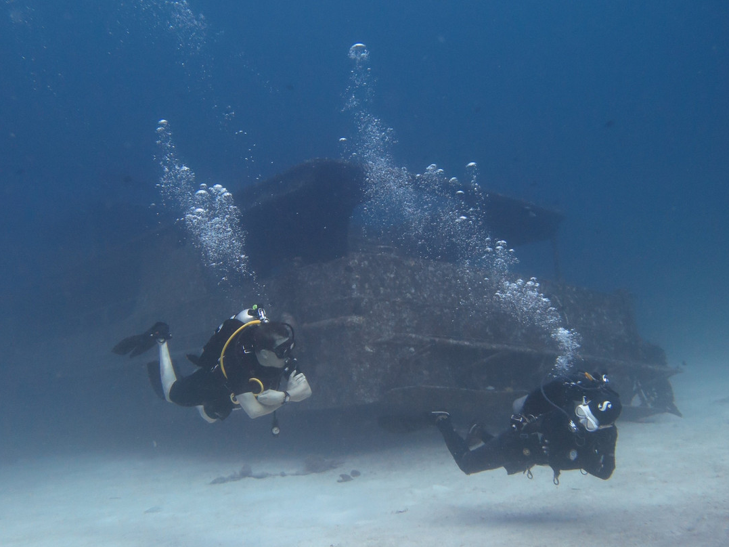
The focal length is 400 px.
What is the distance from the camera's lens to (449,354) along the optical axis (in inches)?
263

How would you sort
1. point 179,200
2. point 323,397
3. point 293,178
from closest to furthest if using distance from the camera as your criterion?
1. point 323,397
2. point 293,178
3. point 179,200

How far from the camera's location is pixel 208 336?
321 inches

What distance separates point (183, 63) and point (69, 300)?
29.5ft

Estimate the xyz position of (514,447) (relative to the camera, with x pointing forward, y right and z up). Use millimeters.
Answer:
(3970, 1493, -1731)

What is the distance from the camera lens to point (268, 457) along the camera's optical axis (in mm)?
7815

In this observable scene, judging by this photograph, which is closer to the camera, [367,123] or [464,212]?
[464,212]

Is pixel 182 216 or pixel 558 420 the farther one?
pixel 182 216

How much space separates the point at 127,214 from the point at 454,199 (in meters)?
12.5

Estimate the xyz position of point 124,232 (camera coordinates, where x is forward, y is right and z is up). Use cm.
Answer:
(1555, -936, 160)

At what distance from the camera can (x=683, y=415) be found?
975cm

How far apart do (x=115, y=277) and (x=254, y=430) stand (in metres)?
7.46

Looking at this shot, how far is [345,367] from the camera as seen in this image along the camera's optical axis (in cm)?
636

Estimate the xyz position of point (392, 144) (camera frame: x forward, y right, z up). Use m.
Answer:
(21.72, 1.55, 7.01)

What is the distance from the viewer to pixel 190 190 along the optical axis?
1832 centimetres

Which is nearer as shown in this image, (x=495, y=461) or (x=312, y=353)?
(x=495, y=461)

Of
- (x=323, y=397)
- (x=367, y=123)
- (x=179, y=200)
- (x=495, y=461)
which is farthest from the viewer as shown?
(x=367, y=123)

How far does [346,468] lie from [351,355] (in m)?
2.00

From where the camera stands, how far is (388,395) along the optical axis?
5973 millimetres

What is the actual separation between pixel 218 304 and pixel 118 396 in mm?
5016

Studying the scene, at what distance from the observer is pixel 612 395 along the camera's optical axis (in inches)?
148

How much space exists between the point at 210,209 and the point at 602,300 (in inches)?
375

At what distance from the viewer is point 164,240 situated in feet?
34.2
